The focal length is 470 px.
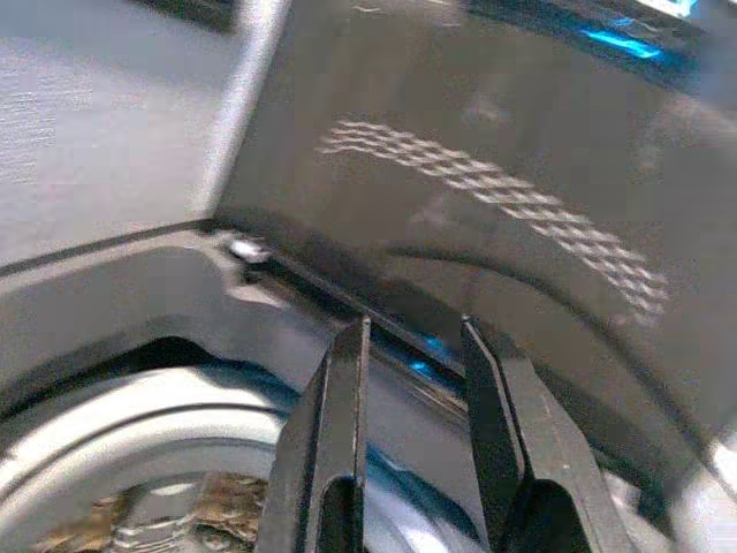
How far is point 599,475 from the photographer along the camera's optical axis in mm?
67

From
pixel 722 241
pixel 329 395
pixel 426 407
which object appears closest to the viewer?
pixel 329 395

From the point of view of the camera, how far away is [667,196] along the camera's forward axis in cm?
27.5

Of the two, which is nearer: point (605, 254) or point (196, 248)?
point (605, 254)

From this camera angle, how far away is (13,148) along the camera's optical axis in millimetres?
381

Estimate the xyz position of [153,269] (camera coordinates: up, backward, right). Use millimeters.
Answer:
(1, -351, -162)

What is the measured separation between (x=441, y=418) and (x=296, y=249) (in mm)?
177

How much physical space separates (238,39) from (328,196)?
0.278 m

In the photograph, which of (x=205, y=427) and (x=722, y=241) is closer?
(x=722, y=241)

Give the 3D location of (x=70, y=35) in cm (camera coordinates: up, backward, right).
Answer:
(19.2, -37.8, -24.2)

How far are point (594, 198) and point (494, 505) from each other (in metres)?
0.260

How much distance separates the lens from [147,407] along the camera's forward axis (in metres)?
0.392

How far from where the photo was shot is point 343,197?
14.47 inches

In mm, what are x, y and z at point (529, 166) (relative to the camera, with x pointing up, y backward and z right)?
(68, -305, 105)

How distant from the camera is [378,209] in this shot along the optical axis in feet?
1.170

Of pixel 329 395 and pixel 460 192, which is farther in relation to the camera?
pixel 460 192

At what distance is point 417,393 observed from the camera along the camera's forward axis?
345mm

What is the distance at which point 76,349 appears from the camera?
32.3 centimetres

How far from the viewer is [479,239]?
0.327 meters

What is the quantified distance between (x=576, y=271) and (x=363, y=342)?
0.818ft

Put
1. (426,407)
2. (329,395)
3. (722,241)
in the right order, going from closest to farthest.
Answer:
(329,395), (722,241), (426,407)

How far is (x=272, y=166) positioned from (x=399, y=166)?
0.366 ft

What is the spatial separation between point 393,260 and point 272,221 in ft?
0.370
